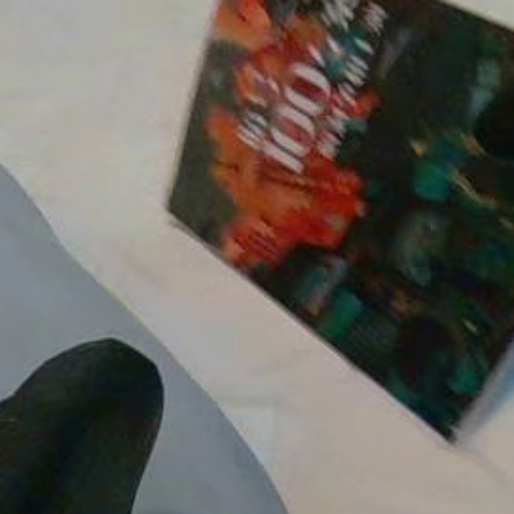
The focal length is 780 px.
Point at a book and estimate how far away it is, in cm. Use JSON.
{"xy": [338, 181], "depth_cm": 33.3}
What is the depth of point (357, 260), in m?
0.332
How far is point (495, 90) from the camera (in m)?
0.277
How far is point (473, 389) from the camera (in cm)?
30.2
